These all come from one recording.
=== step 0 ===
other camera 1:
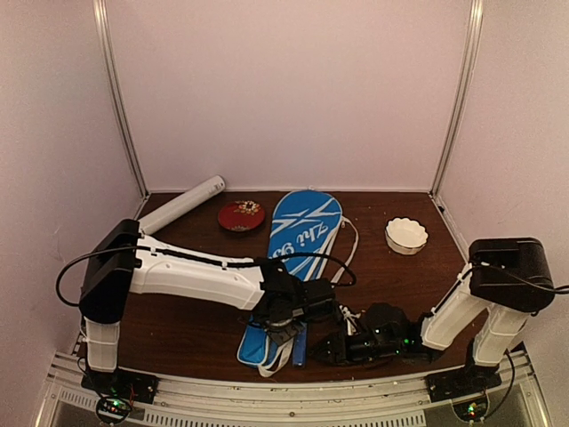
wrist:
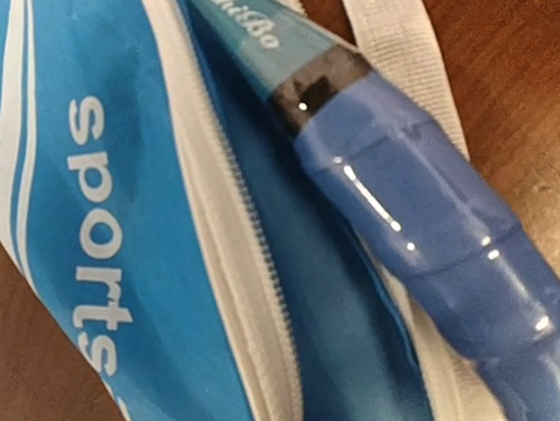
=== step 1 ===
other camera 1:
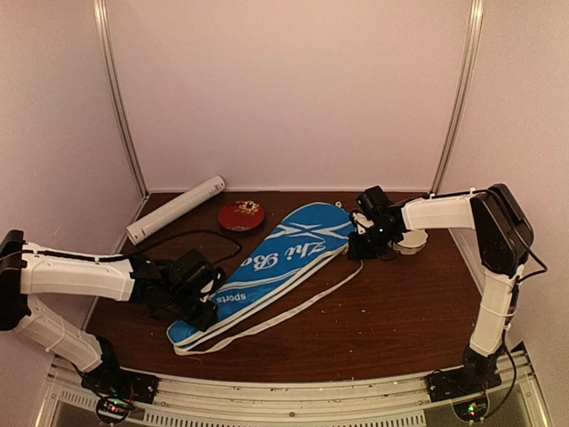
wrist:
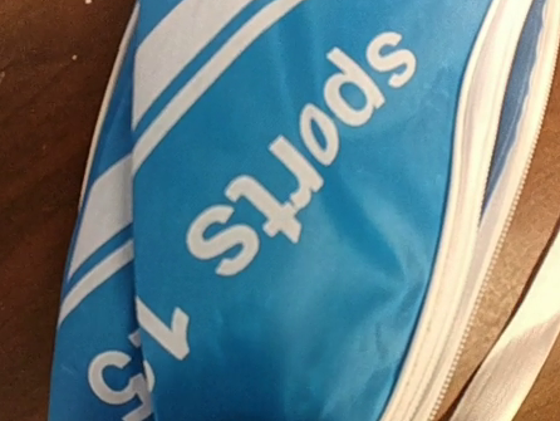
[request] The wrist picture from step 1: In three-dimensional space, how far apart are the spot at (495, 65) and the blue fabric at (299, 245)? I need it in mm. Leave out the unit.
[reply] 87
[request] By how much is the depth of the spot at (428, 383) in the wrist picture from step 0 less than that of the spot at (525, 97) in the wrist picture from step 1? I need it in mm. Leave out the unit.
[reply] 25
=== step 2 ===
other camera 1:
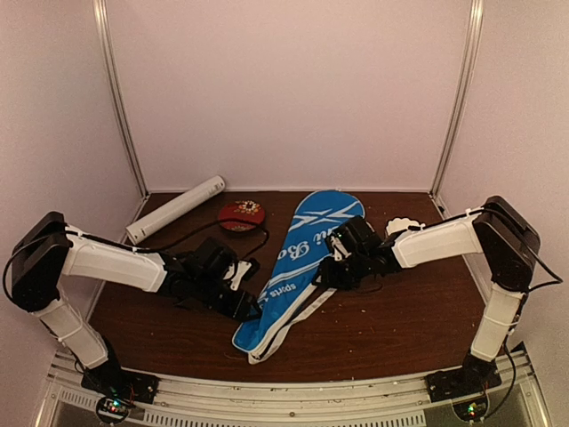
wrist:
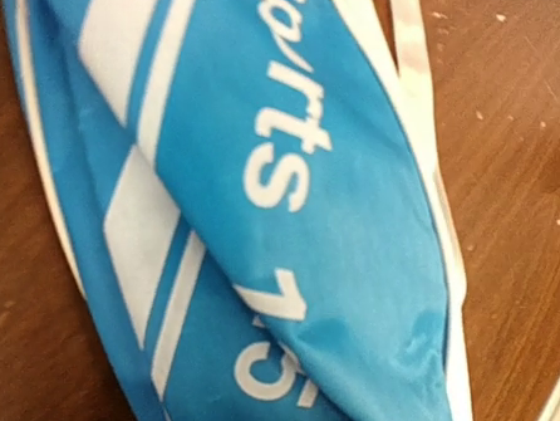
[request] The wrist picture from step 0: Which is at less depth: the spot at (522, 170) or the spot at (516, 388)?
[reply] spot at (516, 388)
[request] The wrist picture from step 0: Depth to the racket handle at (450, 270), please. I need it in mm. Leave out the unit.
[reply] 71
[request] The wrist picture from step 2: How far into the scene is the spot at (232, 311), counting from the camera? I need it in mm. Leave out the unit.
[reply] 97
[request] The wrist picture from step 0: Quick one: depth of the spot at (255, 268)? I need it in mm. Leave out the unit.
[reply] 82
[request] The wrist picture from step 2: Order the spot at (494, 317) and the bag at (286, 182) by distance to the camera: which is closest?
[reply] bag at (286, 182)
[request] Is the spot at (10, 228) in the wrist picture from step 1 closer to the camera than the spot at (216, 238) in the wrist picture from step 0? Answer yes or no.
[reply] No
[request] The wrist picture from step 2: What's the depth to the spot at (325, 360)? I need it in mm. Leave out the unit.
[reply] 96
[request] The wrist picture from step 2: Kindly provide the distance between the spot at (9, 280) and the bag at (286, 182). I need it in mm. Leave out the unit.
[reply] 74
